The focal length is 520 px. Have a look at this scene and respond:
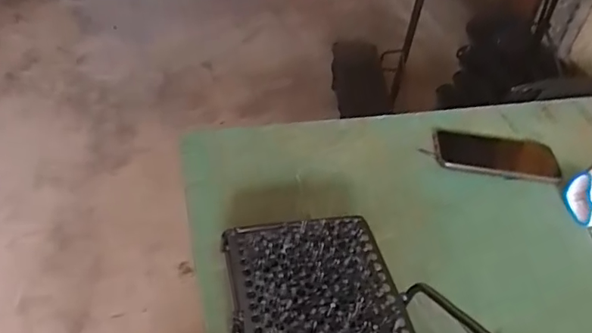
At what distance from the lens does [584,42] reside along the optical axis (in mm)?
1410

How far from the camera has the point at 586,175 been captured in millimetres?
669

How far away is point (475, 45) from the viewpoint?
1.63m

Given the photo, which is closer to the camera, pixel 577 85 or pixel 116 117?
pixel 577 85

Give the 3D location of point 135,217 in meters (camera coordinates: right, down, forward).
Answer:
(-0.412, 0.131, 1.316)

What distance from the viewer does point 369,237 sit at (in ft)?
1.68

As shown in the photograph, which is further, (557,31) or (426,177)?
(557,31)

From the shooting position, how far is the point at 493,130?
775 millimetres

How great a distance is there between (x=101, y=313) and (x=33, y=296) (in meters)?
0.18

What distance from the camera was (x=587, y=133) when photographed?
0.80 m

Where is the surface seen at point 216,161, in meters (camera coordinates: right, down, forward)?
(-0.104, -0.006, 0.667)

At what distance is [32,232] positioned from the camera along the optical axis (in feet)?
4.35

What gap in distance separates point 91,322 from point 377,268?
88.2 centimetres

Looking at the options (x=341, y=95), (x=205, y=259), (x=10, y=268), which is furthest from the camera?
(x=341, y=95)

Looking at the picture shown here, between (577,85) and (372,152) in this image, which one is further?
(577,85)

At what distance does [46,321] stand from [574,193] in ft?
3.59

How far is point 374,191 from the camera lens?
2.156 ft

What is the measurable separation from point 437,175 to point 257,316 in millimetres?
356

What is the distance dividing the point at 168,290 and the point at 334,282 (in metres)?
0.89

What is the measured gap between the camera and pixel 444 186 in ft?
2.23

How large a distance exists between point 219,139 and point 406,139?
0.853 feet

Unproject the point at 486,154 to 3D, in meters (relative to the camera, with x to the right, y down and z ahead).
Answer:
(0.263, -0.017, 0.726)

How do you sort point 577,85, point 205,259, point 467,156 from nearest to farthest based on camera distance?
point 205,259, point 467,156, point 577,85
